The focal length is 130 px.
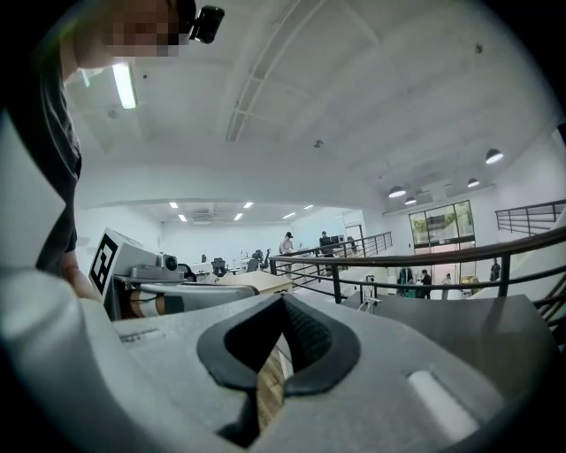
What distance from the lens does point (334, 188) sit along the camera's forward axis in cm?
365.6

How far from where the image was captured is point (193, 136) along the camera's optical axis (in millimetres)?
1891

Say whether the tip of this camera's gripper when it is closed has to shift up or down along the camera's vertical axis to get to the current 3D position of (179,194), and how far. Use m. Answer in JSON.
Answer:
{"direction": "up", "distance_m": 0.564}

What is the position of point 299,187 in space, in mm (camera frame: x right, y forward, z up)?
(320, 3055, 907)

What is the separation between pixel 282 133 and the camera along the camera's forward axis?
8.110 feet

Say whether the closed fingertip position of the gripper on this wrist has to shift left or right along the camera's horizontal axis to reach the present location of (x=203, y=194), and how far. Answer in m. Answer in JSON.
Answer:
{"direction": "left", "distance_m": 1.373}

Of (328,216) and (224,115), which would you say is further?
(328,216)

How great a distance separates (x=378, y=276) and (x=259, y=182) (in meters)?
5.856

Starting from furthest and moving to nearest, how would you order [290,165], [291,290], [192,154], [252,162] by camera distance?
[290,165]
[252,162]
[192,154]
[291,290]

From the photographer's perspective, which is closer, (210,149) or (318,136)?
(210,149)

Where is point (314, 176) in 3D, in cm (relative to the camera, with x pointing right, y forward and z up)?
(73.8, 328.1, 126.8)

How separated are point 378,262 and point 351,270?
3.453 m

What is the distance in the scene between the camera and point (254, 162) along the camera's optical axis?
8.220 ft

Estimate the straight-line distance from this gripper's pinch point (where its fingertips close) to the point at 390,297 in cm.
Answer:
102.6

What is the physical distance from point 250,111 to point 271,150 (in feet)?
3.331

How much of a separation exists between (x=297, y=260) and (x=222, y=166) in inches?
81.86

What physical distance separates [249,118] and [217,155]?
887mm

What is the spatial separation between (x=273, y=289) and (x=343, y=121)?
3.374m

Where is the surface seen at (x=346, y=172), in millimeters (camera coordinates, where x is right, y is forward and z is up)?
(1957, 3942, 1708)

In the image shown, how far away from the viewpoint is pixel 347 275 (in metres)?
3.689

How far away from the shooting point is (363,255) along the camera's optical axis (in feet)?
14.338

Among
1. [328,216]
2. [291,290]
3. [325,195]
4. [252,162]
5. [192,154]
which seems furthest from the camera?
[328,216]

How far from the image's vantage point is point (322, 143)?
2.031 m

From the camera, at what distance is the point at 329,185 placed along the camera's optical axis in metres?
3.548

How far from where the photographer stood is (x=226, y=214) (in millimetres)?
5040

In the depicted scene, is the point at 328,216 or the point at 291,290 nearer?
the point at 291,290

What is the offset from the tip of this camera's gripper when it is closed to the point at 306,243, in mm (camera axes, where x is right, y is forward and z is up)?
(850, 5251, -683)
